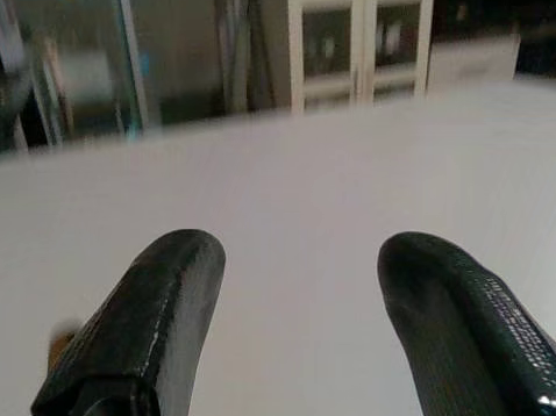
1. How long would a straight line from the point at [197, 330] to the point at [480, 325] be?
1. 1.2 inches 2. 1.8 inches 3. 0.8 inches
2.
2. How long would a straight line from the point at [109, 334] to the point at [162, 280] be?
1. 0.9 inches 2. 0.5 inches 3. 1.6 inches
2.
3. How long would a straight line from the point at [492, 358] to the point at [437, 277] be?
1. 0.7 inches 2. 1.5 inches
1.
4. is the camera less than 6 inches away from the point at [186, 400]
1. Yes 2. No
1.
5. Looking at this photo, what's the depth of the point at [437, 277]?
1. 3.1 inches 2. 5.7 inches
1.
